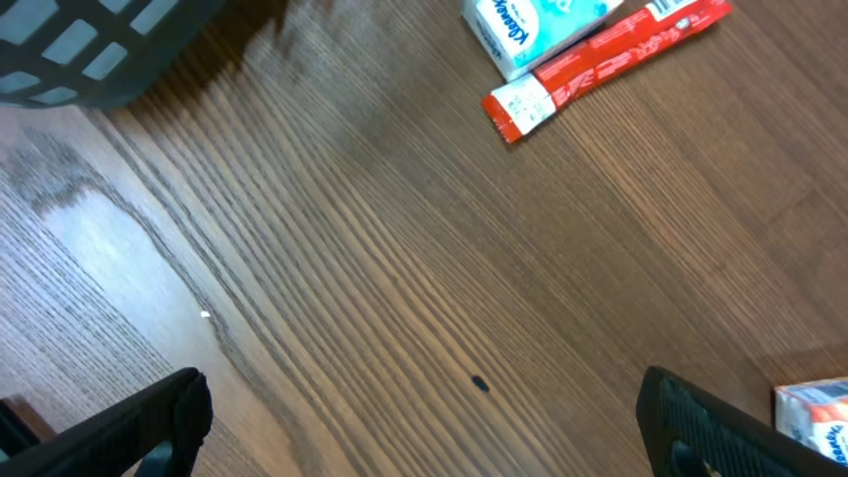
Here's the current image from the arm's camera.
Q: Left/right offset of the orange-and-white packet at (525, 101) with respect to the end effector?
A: right 5.9cm
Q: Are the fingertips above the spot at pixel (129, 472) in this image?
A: yes
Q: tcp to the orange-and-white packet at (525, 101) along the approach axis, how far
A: 19.1cm
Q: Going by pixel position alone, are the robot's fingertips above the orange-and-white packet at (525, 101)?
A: no
